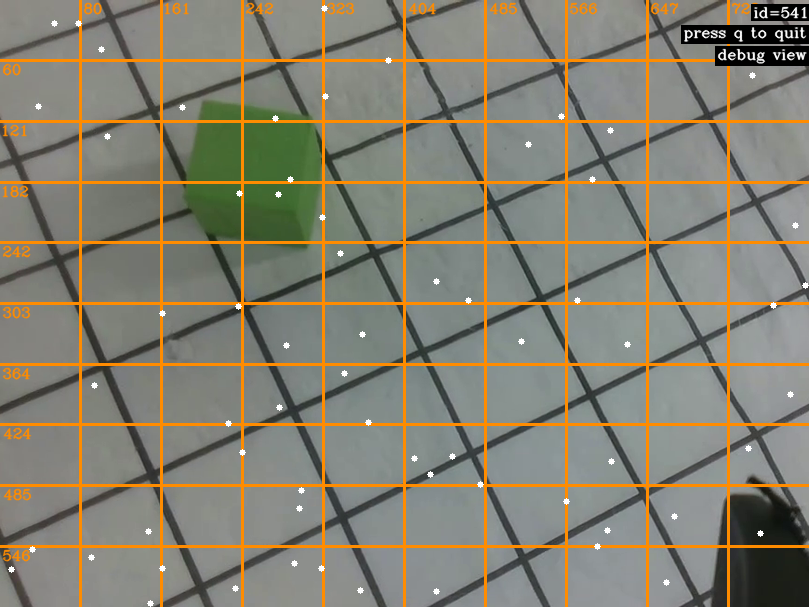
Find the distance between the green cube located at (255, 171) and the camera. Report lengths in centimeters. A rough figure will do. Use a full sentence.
The green cube located at (255, 171) is at a depth of 27 cm.
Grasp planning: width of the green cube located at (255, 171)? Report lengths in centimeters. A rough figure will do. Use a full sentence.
The true width of the green cube located at (255, 171) is 4 cm.
